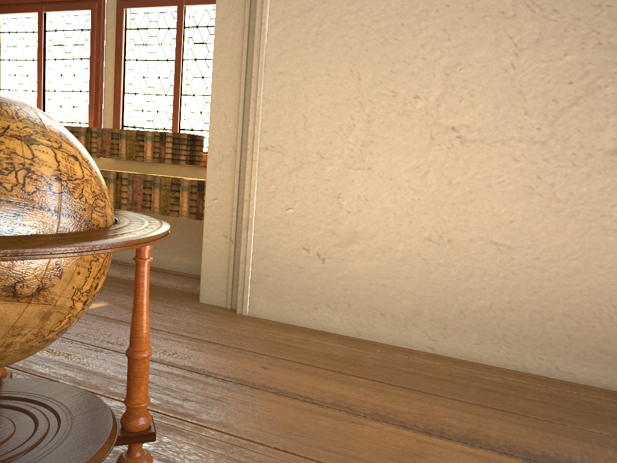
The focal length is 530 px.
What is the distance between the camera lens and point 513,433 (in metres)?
2.66

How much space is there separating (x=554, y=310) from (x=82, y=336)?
308 cm

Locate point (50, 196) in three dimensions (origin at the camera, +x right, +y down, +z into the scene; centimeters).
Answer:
(-72, -13, 148)

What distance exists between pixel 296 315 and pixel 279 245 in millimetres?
564

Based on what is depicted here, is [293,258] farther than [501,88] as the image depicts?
Yes

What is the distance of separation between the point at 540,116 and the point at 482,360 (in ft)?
5.40

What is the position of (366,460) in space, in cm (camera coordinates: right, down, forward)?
(25, 94, 230)

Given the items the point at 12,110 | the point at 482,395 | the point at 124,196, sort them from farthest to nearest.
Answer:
1. the point at 124,196
2. the point at 482,395
3. the point at 12,110

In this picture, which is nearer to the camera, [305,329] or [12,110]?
[12,110]

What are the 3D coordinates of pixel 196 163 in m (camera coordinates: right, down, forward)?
(-1.07, -0.75, 5.13)

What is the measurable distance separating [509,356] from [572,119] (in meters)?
1.57

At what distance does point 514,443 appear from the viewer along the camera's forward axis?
2553mm

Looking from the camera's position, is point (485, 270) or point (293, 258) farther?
point (293, 258)

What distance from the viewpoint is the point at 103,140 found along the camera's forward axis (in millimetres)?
5184

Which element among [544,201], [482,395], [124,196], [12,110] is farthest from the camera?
[124,196]

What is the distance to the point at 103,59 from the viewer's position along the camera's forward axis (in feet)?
19.3

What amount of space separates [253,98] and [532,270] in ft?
7.78

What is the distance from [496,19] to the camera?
134 inches

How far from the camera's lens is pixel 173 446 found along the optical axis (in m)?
2.29

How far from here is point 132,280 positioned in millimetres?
5187

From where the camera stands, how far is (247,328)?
3.97 metres

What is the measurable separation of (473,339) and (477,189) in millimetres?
1021

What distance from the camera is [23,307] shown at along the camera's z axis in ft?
4.82
